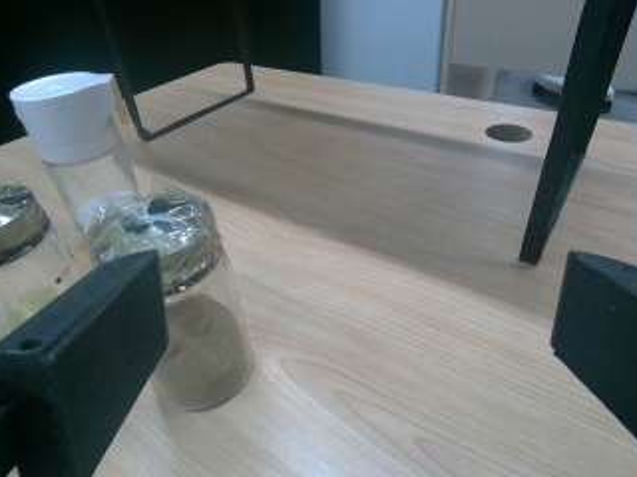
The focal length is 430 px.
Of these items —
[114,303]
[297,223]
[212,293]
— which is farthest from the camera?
[297,223]

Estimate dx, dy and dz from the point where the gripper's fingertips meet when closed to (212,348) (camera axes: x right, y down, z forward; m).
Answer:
(-0.056, 0.041, 0.076)

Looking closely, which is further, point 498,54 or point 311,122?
point 498,54

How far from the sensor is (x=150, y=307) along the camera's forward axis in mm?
82

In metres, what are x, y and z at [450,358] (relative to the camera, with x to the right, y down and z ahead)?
(0.069, 0.063, 0.227)

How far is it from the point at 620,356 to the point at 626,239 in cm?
26.8

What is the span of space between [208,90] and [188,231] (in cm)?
53.7

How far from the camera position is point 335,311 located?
0.863 feet

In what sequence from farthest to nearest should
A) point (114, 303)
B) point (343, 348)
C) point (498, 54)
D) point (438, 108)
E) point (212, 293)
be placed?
point (498, 54)
point (438, 108)
point (343, 348)
point (212, 293)
point (114, 303)

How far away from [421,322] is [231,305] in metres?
0.116

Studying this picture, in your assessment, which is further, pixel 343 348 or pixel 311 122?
pixel 311 122

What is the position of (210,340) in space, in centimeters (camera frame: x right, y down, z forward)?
(-4.6, 4.4, 18.6)

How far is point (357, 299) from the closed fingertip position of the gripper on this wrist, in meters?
0.161

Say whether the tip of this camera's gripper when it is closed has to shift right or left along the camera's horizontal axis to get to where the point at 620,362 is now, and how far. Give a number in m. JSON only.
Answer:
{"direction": "right", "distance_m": 0.045}

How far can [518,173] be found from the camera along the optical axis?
37.5 cm

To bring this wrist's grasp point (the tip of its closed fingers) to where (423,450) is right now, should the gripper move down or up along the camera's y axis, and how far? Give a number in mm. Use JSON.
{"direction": "down", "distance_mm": 86}

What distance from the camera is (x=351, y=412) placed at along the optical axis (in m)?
0.206

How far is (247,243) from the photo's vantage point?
32.5 cm

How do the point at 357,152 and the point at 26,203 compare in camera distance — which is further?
the point at 357,152

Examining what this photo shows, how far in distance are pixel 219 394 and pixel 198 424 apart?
1.9 centimetres

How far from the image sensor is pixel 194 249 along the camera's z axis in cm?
15.8

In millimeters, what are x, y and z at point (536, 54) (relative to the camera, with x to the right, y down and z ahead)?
(771, -652, 1521)

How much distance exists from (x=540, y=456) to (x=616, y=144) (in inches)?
13.47

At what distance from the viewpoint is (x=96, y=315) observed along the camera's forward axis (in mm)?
65

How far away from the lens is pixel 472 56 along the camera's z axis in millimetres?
1675

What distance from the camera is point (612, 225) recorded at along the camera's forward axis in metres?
0.307

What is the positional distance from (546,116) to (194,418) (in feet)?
1.496
